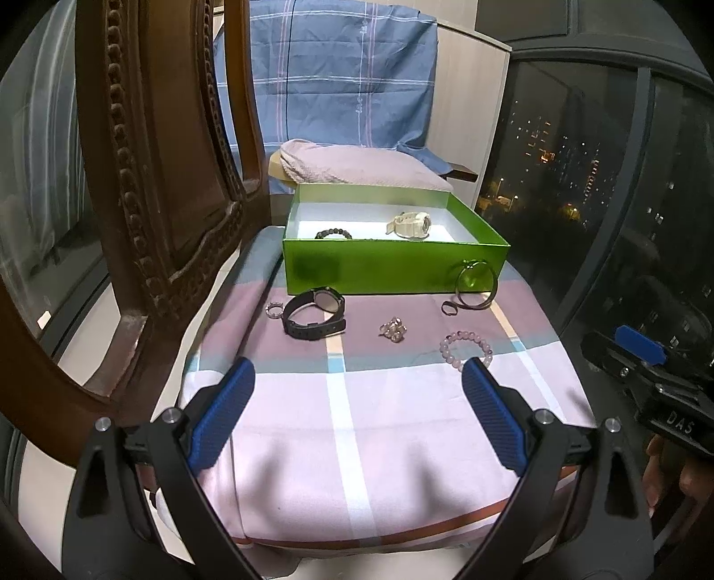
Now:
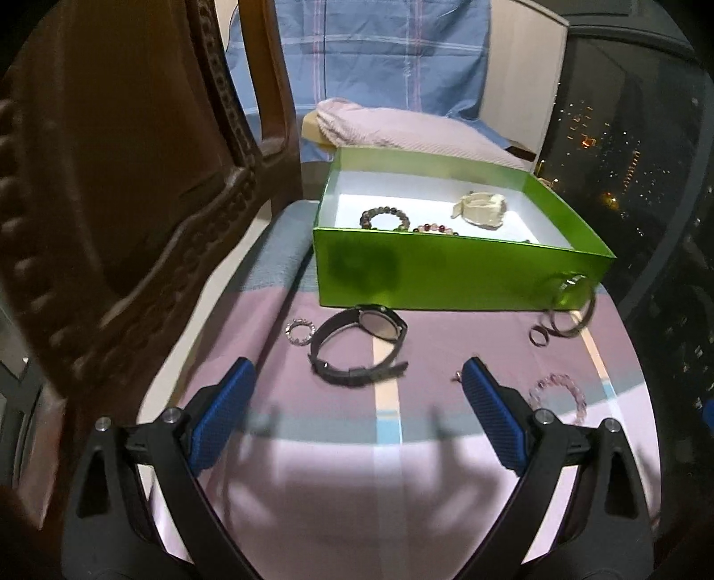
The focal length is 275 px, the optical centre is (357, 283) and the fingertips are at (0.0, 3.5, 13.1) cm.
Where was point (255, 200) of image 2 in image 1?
[243, 224]
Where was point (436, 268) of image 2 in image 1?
[369, 267]
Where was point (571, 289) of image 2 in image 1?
[476, 274]
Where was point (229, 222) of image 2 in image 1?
[229, 237]
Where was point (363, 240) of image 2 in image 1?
[318, 248]
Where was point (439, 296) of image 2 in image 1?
[369, 284]
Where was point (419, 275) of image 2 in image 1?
[357, 273]
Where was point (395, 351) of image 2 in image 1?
[337, 314]
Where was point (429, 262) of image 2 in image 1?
[365, 263]
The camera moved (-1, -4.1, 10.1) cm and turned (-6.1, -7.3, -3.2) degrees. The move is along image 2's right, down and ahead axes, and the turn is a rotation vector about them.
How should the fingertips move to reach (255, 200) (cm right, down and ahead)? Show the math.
Match in image 1: (243, 224)
Lens distortion: too large to triangulate
Depth by eye ≈ 19.4 cm
Right of the camera ≈ -7.8 cm
Down from the camera ≈ -6.3 cm
Offset = (right, down, depth) - fingertips = (-7.8, -6.3, 19.4) - (0.0, 3.5, 13.1) = (-7.8, -9.8, 6.3) cm
Between the fingers? no
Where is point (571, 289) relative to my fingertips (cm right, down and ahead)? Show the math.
Match in image 1: (476, 274)
Lens distortion: too large to triangulate
Depth by eye ≈ 19.7 cm
Right of the camera ≈ 19.8 cm
Down from the camera ≈ 0.6 cm
Offset = (right, down, depth) - fingertips = (19.8, 0.6, 19.7) - (0.0, 3.5, 13.1) = (19.8, -2.9, 6.6) cm
Between the fingers? no
